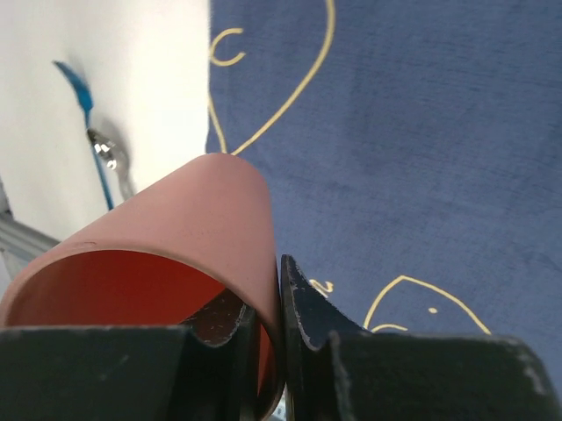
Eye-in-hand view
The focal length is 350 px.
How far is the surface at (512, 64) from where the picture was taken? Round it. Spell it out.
twenty-two centimetres

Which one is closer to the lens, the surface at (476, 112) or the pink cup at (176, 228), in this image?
the pink cup at (176, 228)

